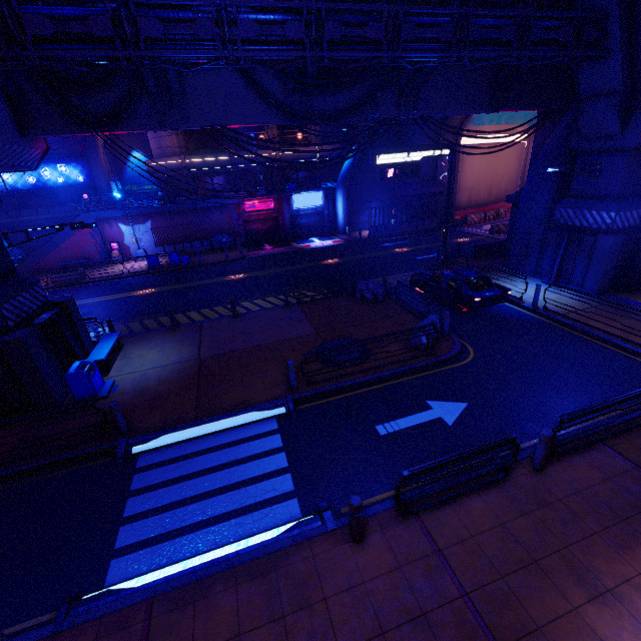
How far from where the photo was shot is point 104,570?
20.3ft

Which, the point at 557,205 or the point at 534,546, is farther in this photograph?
the point at 557,205

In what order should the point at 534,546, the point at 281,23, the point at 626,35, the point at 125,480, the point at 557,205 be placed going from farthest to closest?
the point at 557,205 → the point at 626,35 → the point at 281,23 → the point at 125,480 → the point at 534,546

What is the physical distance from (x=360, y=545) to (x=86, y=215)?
34.4 metres

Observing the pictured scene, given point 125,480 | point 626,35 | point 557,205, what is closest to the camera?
point 125,480

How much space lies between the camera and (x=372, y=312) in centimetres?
1548

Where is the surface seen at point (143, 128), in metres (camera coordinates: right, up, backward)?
(-6.63, 7.19, -12.02)

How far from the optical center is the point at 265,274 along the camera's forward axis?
2361 cm

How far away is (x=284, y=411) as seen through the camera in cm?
979

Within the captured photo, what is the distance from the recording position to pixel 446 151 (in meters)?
18.7

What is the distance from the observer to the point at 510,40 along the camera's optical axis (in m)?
11.3

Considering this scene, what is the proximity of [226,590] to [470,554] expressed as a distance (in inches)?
171

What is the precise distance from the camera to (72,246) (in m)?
29.5

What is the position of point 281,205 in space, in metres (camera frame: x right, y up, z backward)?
(-4.05, 12.04, -33.66)

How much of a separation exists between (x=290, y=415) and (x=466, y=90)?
54.2 feet

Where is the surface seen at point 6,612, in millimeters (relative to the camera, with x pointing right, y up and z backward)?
(-5572, -5181, -5688)

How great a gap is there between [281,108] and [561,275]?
51.8ft

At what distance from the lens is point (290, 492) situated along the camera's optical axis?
7363mm

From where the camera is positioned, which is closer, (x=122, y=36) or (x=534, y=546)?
(x=534, y=546)

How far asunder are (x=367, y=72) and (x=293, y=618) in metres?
17.5

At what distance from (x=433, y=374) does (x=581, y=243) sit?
11223 millimetres

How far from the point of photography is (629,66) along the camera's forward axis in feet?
40.6

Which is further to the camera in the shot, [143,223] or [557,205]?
[143,223]
